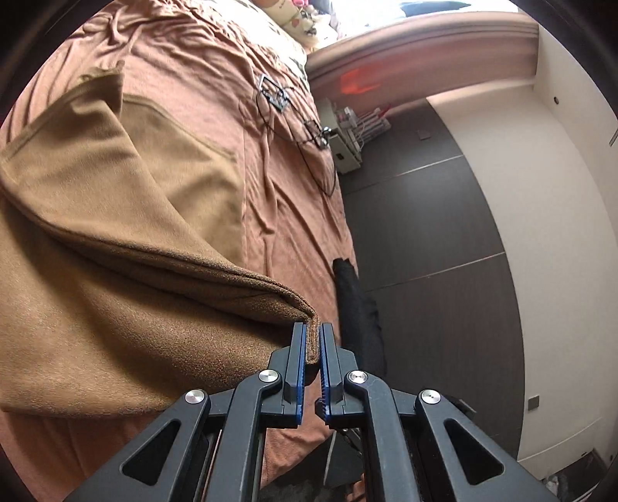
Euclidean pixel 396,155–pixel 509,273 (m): 1.16
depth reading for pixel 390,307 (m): 1.45
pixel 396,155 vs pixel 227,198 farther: pixel 396,155
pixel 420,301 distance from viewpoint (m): 1.35
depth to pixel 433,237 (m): 1.37
